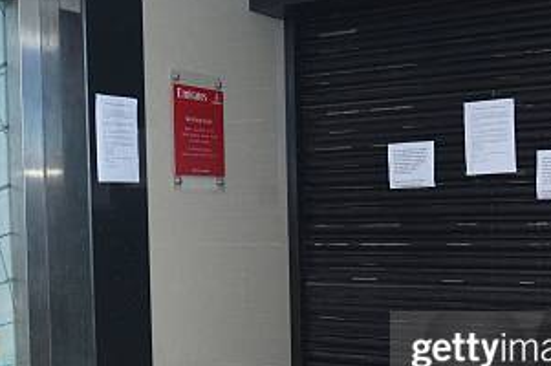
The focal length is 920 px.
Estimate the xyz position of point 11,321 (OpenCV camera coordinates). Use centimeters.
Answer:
(-90, 47, 315)

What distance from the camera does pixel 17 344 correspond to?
316cm

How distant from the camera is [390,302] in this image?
13.2 ft

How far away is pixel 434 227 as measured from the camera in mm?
3939

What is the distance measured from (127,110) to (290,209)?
120 centimetres

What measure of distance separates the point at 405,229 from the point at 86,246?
1.50 meters

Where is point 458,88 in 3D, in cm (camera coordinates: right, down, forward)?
(77, -39, 390)

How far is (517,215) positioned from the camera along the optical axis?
12.4ft

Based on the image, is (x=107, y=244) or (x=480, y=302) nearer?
(x=107, y=244)

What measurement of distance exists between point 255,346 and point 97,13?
1.60 meters

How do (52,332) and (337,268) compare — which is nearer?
(52,332)

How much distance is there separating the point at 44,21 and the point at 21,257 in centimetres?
82

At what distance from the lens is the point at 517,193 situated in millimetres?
3766

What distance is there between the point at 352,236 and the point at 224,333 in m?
0.77

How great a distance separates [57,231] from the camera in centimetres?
319

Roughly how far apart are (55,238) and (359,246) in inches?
58.1

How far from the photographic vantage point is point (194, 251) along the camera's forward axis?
3632 mm

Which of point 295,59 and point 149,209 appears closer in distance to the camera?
point 149,209

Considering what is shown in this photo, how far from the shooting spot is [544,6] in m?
3.72

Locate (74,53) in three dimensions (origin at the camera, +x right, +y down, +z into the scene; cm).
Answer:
(-68, -43, 315)

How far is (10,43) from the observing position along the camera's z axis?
3204 millimetres
